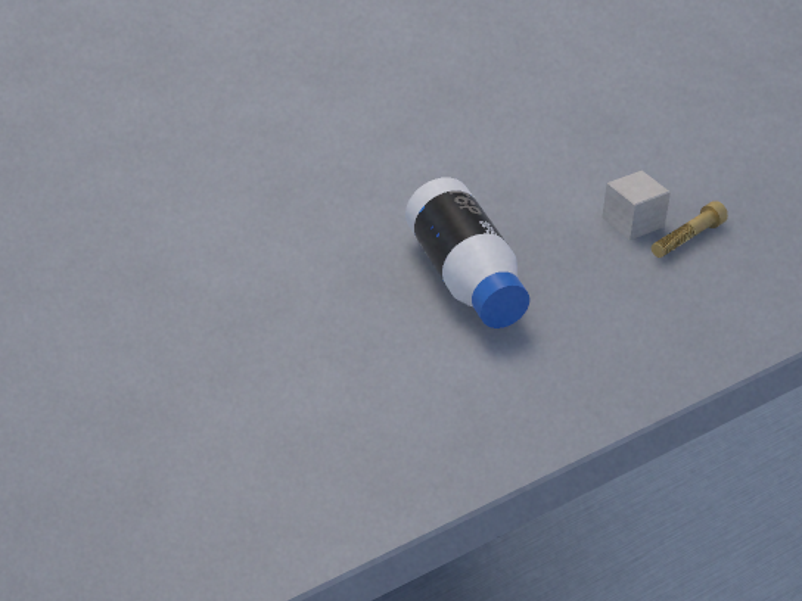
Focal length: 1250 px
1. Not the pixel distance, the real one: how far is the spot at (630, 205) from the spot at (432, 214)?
4.9 inches.
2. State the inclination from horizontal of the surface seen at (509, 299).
90°.
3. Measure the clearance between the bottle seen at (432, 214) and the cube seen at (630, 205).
3.3 inches.
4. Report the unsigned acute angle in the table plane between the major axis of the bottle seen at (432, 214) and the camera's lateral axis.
70°.
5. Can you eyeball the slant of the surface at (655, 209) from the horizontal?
90°.
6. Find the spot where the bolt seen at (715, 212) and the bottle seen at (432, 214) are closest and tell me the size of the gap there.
3.7 inches.
